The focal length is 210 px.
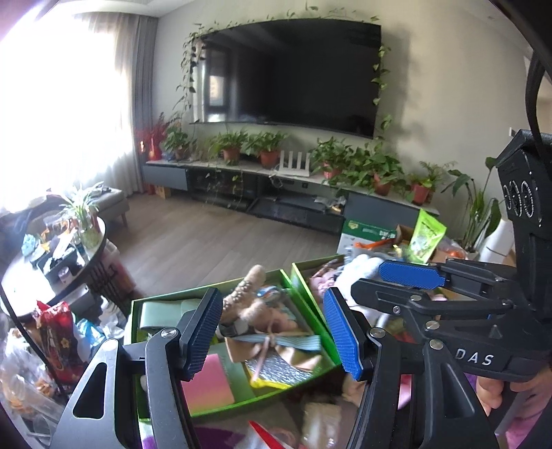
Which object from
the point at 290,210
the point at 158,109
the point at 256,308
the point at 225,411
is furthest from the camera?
the point at 158,109

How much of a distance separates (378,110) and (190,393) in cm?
170.9

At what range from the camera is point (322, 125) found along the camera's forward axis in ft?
4.516

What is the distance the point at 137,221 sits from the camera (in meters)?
1.664

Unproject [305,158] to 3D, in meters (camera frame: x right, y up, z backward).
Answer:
(0.235, 0.592, -1.533)

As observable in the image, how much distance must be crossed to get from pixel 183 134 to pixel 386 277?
6.752ft

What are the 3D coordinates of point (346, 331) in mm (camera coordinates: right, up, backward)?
(29, -38, -77)

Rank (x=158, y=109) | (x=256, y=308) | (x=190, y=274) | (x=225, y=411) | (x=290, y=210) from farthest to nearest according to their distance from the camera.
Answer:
(x=158, y=109) → (x=290, y=210) → (x=190, y=274) → (x=256, y=308) → (x=225, y=411)

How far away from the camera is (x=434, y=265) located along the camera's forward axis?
0.134 m

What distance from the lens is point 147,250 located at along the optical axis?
4.387 ft

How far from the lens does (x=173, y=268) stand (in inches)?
47.78

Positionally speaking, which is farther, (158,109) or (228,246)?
(158,109)

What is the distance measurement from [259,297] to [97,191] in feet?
5.850

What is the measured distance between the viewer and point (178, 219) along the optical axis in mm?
1704

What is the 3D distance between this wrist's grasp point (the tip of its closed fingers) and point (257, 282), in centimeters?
18.8

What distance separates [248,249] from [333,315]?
133.0 centimetres

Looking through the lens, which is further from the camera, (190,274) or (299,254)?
(299,254)

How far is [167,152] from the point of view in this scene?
1.791m

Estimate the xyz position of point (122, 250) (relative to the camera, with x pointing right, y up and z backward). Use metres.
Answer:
(-1.137, -0.108, -1.295)

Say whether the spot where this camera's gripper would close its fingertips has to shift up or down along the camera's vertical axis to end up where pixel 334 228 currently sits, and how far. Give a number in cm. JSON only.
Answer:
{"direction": "up", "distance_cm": 9.1}

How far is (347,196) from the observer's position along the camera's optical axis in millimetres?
1362

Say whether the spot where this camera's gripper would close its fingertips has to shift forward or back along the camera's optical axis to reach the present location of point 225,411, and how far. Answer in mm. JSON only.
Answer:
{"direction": "forward", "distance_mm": 44}

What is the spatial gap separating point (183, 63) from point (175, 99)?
0.415 m

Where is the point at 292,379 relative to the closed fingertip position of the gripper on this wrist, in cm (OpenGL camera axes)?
(2.3, -14.4, -9.2)

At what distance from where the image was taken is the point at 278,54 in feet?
3.841

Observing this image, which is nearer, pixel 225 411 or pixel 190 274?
pixel 225 411

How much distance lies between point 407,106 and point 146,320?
5.816 feet
